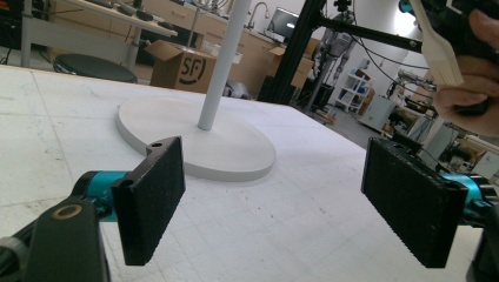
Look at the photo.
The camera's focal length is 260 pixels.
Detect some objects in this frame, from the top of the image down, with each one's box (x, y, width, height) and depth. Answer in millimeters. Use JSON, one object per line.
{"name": "computer monitor", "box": [267, 7, 32, 36], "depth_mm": 3438}
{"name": "brown cardboard box", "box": [145, 40, 70, 54], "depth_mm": 1704}
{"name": "brown cardboard box", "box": [267, 47, 46, 42], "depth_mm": 3062}
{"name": "black round stool", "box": [53, 54, 85, 29], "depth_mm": 1072}
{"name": "white cabinet", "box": [335, 74, 37, 39], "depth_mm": 4809}
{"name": "white cabinet", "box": [360, 95, 35, 37], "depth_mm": 4295}
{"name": "white round stand", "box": [117, 96, 160, 85], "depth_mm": 314}

